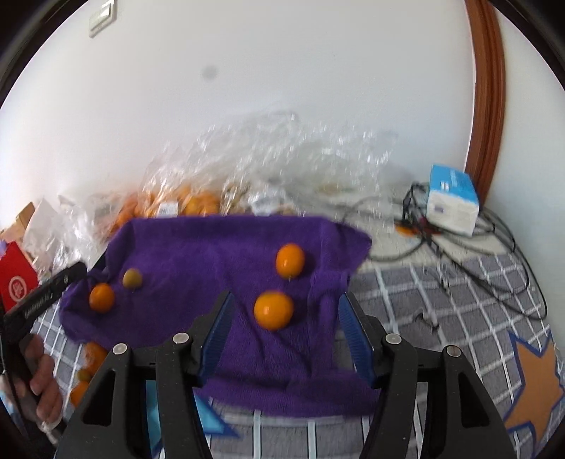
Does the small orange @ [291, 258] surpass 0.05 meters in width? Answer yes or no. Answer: No
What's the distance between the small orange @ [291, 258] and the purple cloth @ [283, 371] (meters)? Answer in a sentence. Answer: The small orange @ [291, 258] and the purple cloth @ [283, 371] sit about 0.113 meters from each other.
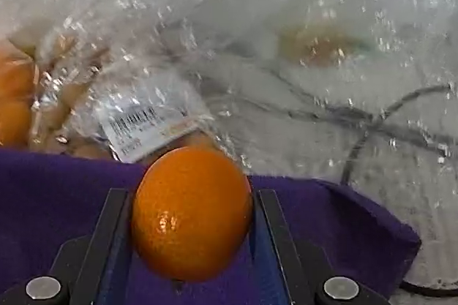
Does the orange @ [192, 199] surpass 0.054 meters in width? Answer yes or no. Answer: No
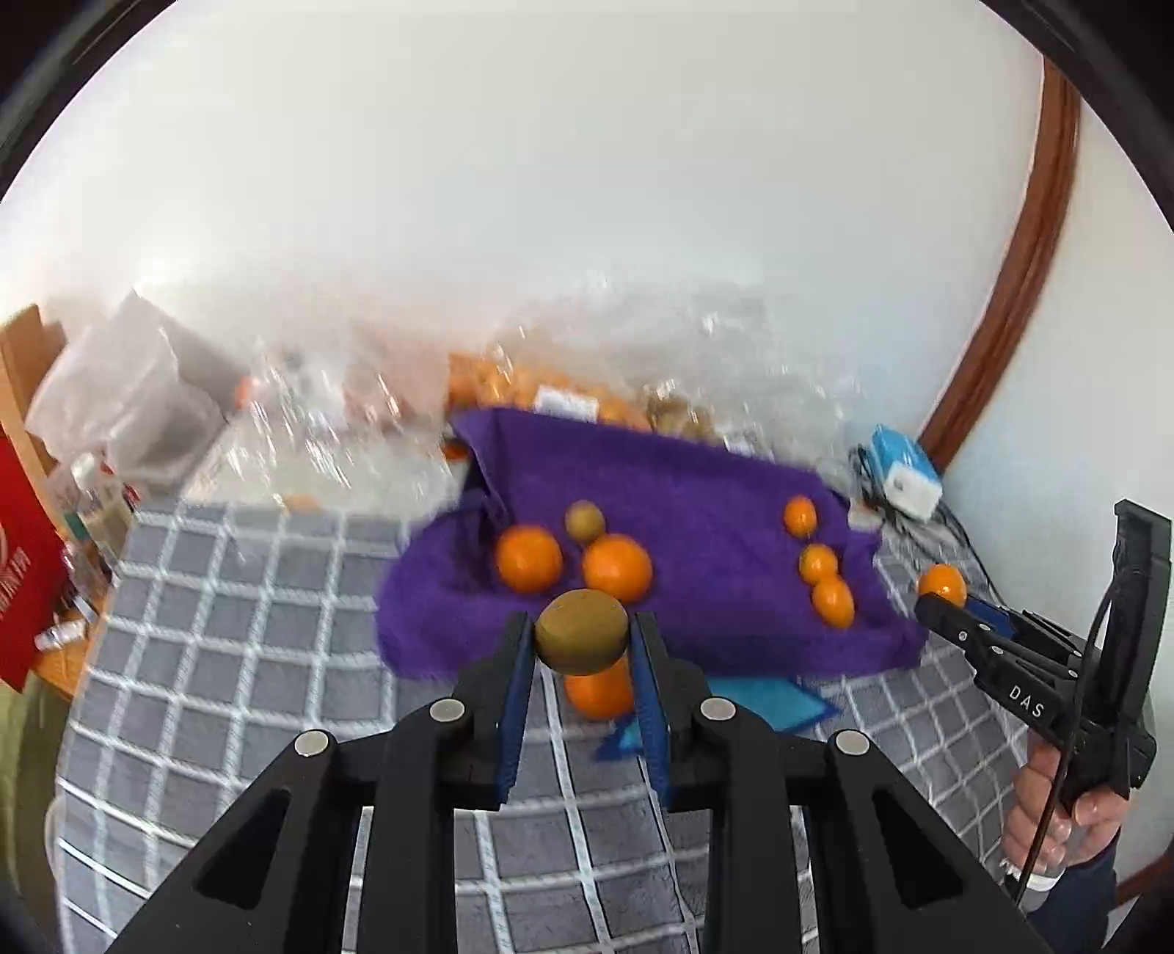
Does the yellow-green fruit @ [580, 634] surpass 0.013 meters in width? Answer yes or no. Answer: Yes
